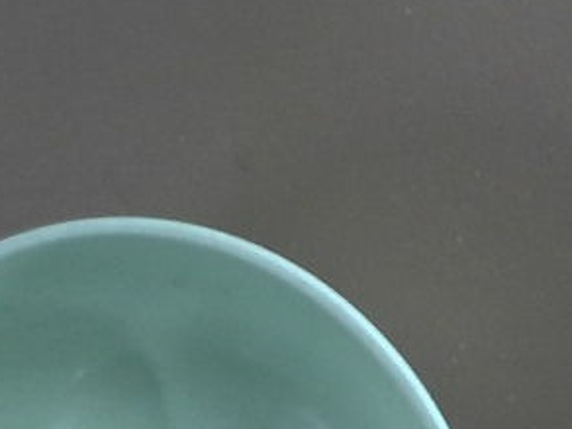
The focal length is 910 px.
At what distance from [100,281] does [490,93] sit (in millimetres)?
94

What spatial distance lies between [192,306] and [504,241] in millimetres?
69

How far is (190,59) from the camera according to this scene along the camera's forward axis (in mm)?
225

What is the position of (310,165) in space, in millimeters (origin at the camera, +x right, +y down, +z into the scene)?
(6, -12, 215)

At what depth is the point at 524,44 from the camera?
0.201m

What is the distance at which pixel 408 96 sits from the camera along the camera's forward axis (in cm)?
20.9

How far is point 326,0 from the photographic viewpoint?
216 mm

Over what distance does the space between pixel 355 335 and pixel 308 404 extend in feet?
0.088

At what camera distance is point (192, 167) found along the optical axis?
0.223 m

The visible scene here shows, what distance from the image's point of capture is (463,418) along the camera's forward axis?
0.661 ft

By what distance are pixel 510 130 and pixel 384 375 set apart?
0.062 meters

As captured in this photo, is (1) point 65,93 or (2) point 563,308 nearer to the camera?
(2) point 563,308

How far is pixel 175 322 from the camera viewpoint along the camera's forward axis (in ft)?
0.654

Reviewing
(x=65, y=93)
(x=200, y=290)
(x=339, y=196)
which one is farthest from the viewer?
(x=65, y=93)

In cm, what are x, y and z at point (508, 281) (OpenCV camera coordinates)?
(4.9, 1.5, 20.0)

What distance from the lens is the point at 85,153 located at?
9.13 inches

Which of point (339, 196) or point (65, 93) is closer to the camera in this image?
point (339, 196)

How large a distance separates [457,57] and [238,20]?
0.055 m

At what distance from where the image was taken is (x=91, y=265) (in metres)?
0.188

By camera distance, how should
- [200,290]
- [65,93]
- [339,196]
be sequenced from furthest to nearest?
[65,93] → [339,196] → [200,290]

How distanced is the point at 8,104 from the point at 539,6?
135 mm

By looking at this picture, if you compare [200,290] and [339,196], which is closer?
[200,290]

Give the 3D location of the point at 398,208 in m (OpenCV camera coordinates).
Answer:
(0.026, -0.001, 0.208)
